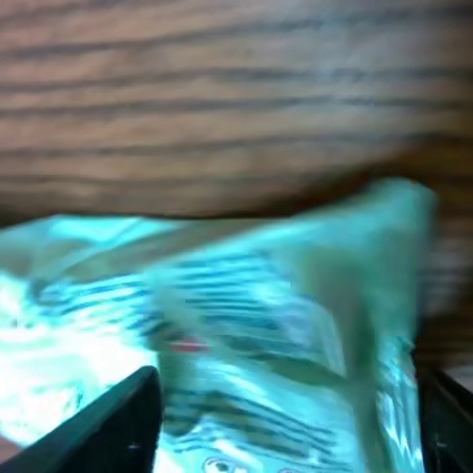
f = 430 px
**Question:** In end-effector terms, how much left/right and up/down until the tool tip points at the packet at (256, 304)?
**Answer:** 0.6 centimeters to the left / 2.0 centimeters up

